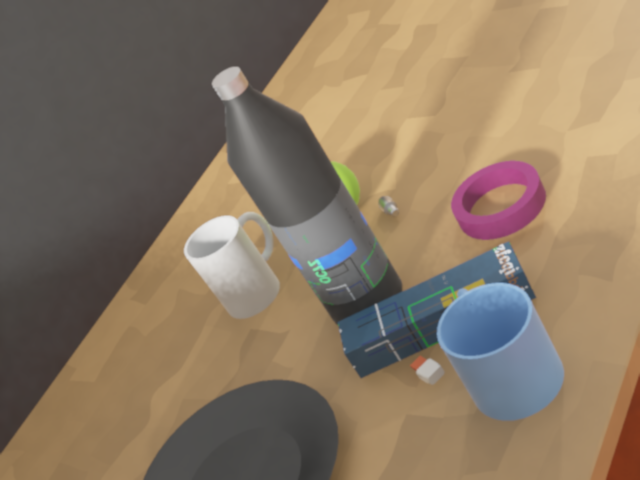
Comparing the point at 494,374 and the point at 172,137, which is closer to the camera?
the point at 494,374

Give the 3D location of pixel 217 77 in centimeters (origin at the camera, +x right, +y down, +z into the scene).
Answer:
(-9.7, -15.4, 97.1)

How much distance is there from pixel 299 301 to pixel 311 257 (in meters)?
0.155

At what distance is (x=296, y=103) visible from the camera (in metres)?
1.551

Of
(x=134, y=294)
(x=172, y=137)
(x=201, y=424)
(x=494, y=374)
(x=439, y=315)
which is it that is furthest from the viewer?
(x=172, y=137)

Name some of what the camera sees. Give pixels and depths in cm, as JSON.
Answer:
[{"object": "bottle", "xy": [304, 200], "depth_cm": 100.1}, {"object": "plug", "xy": [427, 370], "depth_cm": 99.2}]

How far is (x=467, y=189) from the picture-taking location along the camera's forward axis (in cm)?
115.6

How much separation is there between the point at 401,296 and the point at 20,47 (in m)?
0.694

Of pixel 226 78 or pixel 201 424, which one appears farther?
pixel 201 424

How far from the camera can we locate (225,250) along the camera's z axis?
1156 millimetres

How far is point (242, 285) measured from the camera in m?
1.183

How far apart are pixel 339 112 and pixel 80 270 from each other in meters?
0.438

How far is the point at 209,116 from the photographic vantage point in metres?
1.699

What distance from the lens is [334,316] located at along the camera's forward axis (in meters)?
1.109

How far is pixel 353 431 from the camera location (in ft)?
3.270

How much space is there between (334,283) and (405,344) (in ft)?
0.327

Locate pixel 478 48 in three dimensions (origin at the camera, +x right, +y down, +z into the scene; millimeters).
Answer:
(219, -265, 1418)

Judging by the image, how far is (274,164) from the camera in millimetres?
973
